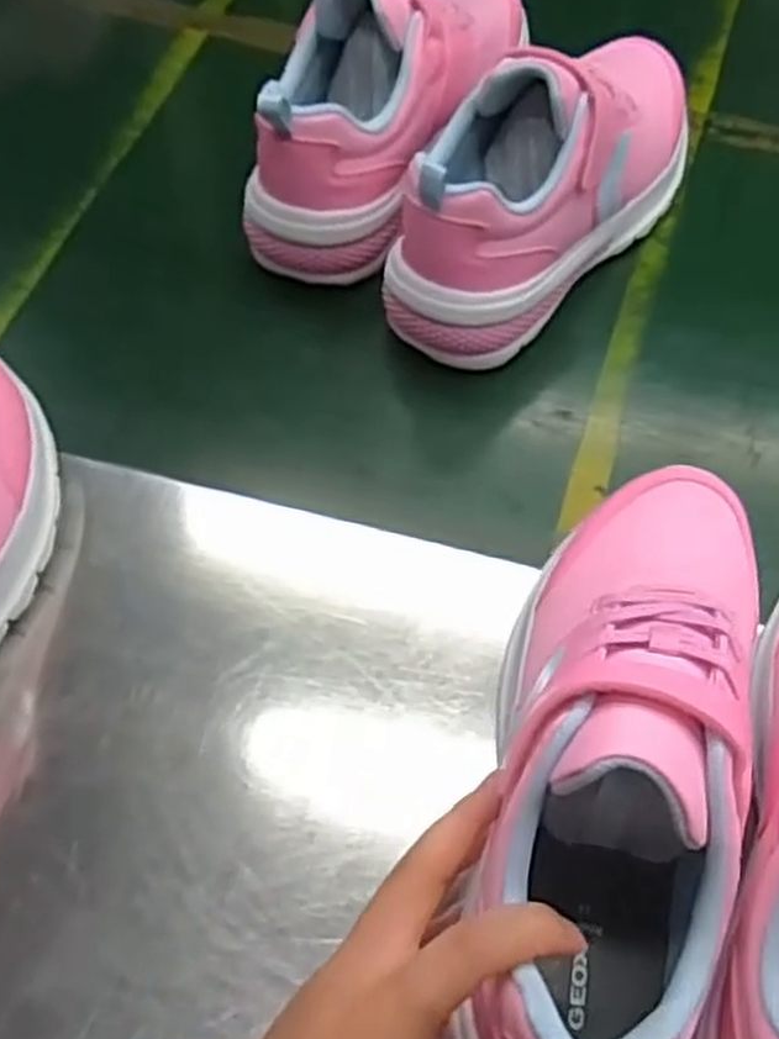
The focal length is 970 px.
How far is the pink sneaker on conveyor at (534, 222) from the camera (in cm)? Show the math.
Edges: (392, 332), (671, 54)
Physical size: about 21.9 cm
Apparent size = sqrt((671 - 392)^2 + (332 - 54)^2) = 394 px
Depth = focal length * physical size / apparent size = 970 * 21.9 / 394 = 53.9 cm
